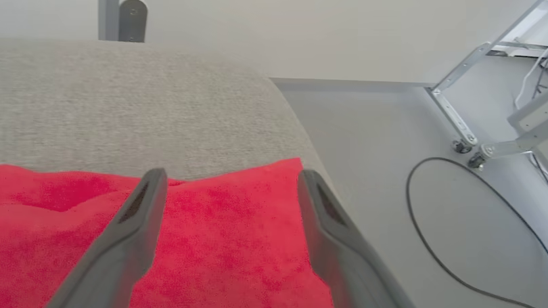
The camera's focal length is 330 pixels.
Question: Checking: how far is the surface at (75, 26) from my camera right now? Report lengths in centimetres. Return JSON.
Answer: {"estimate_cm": 42.1}

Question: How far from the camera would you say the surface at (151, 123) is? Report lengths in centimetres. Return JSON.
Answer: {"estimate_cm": 25.5}

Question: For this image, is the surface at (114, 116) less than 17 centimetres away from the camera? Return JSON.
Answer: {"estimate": false}

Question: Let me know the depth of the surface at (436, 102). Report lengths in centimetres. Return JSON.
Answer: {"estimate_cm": 107.0}

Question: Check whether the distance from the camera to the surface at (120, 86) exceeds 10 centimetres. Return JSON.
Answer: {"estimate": true}

